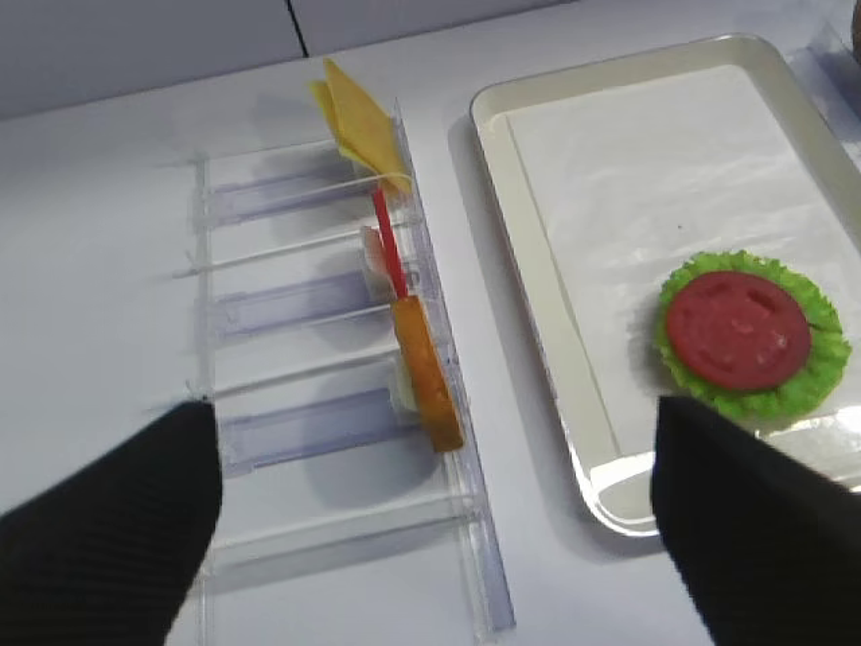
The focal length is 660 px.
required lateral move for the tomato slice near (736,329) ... Right.
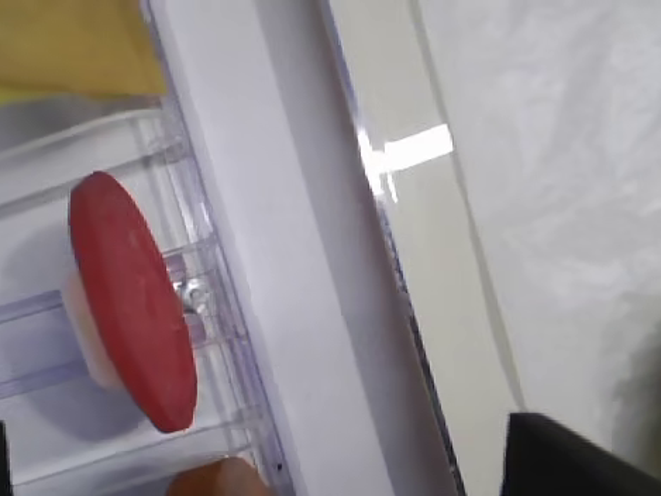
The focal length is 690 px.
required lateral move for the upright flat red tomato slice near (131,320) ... Left.
